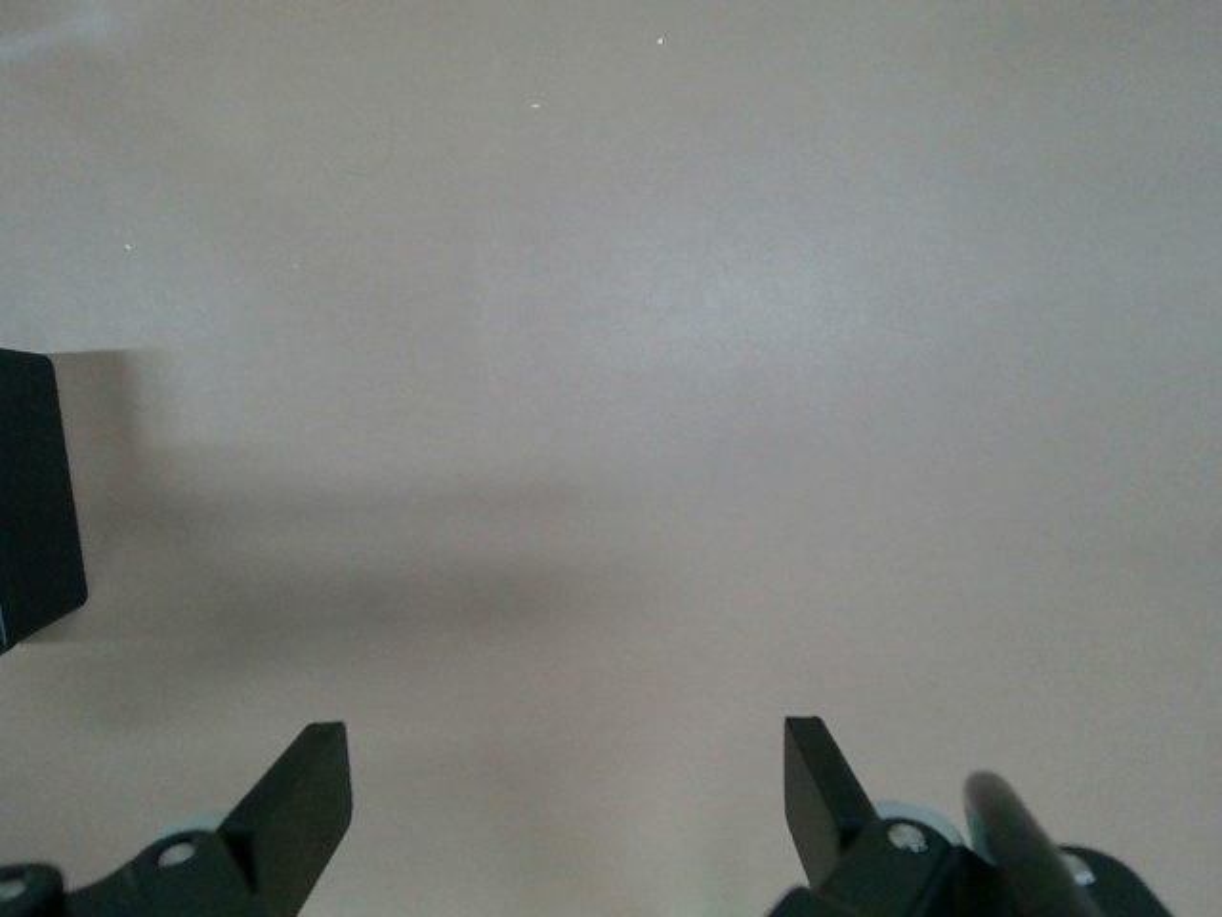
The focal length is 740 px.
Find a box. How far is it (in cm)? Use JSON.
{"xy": [35, 501], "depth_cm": 58.4}
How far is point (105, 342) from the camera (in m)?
0.628
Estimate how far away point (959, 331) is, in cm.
62.1
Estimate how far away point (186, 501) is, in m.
0.643
